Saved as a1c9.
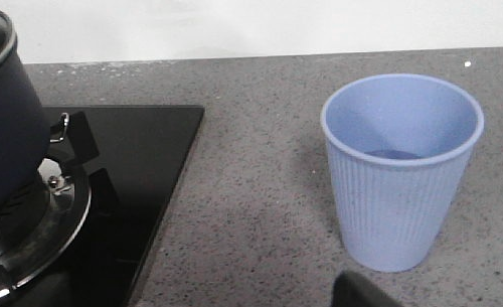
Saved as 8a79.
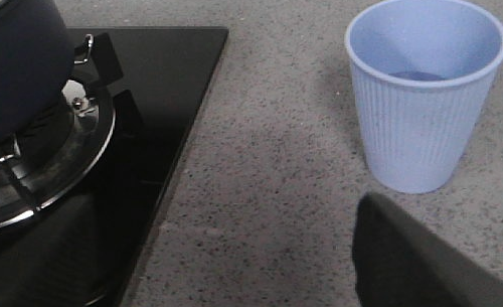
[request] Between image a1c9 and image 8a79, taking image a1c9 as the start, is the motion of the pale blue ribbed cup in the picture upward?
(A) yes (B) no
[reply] (A) yes
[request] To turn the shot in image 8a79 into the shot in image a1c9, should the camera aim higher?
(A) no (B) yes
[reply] (B) yes
